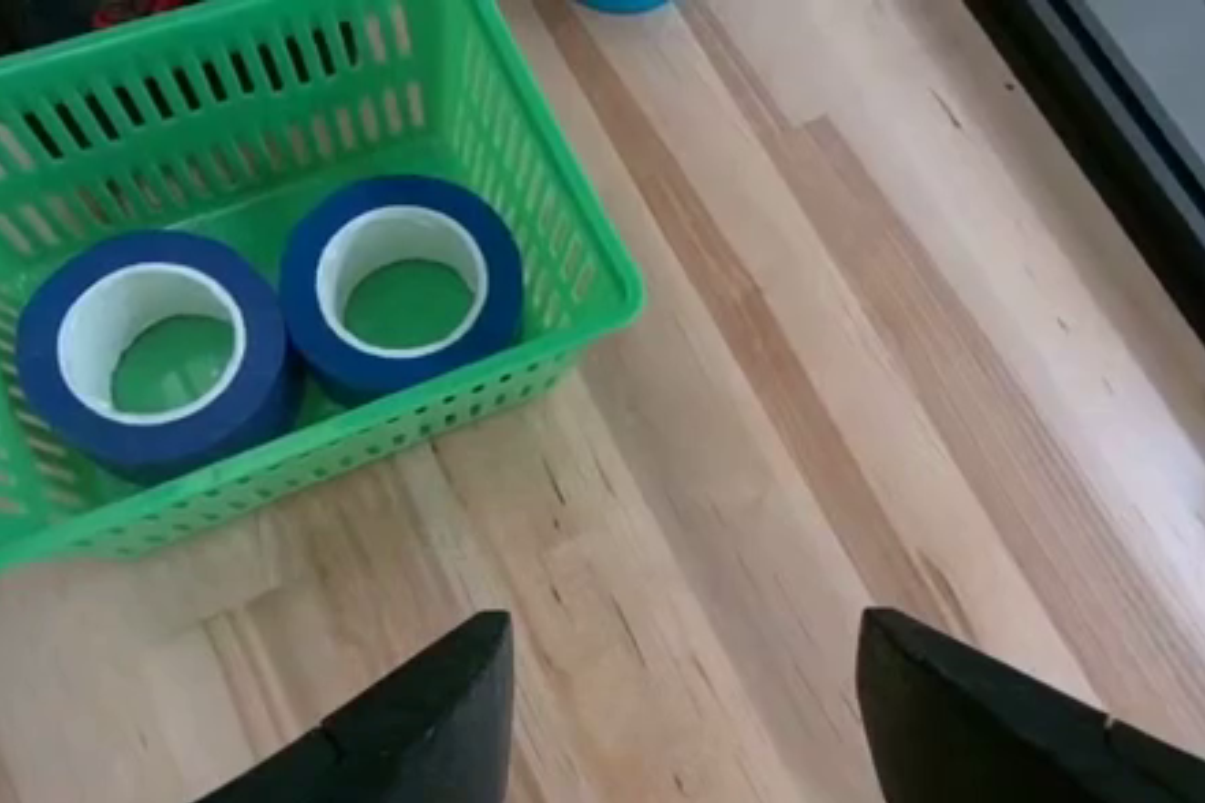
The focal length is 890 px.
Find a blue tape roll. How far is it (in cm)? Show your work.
Pixel: (146, 277)
Edge pixels: (31, 401), (278, 305)
Apparent size = √((278 − 31)² + (401 − 305)²) = 265 px
True size ≈ 6.0 cm
Depth = focal length × true size ÷ apparent size = 890 × 6.0 ÷ 265 = 20.2 cm
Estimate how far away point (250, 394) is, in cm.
21.0
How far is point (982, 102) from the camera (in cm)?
29.3
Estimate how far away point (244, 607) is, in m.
0.224
